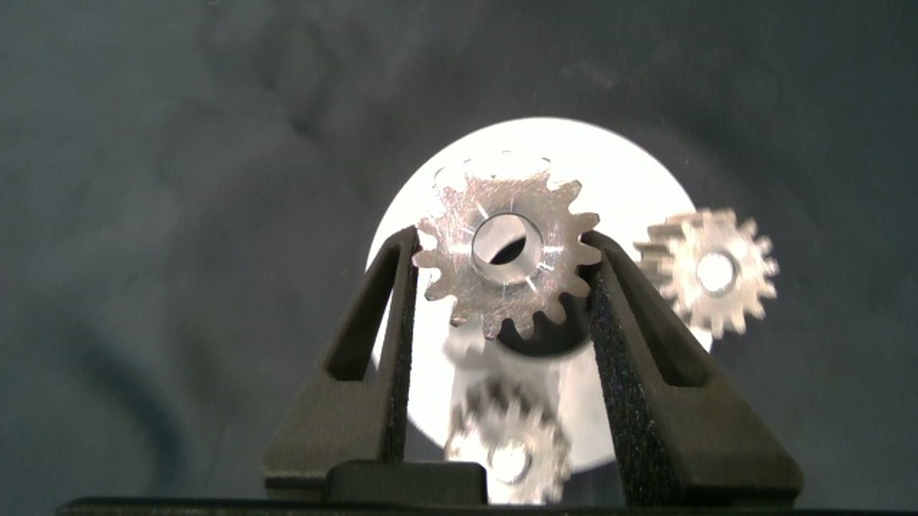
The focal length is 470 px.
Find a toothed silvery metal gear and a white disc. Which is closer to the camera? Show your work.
Toothed silvery metal gear: at (505, 202), depth ≈ 10.4 cm
White disc: at (633, 192), depth ≈ 17.9 cm
Compare the depths: 10.4 < 17.9
Closer: toothed silvery metal gear
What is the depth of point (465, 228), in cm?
10.5
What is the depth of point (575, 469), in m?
0.184
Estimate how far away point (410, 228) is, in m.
0.114
